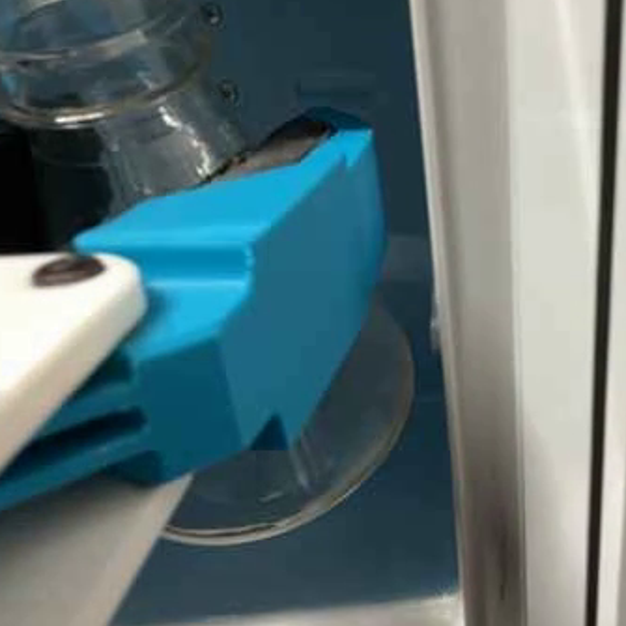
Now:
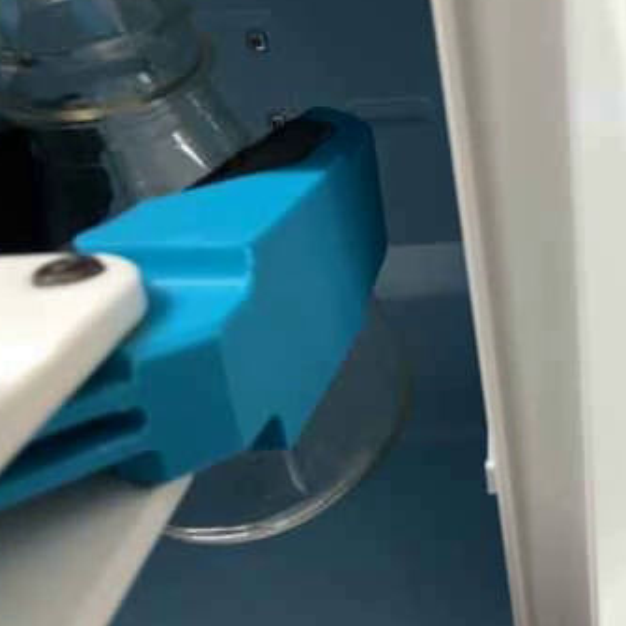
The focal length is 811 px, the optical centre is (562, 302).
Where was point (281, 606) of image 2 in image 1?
[224, 550]
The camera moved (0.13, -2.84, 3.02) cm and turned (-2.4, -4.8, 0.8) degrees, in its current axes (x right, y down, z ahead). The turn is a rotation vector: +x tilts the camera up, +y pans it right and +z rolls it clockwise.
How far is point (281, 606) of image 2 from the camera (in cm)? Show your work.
Match in image 1: (224, 550)
Lens distortion: small
Without the rotation = (224, 550) rotated by (2.4, 4.8, -0.8) degrees = (308, 510)
Parallax in y = 510 - 606 = -96 px
Pixels from centre = 510 - 302 = 208 px
Depth = (focal length * move down - pixels from centre * move ahead) / parallax = (811 * (-2.84) - 208 * 3.02) / (-96) = (-2303.24 - 628.16) / (-96) = -2931.4 / (-96) = 30.5 cm
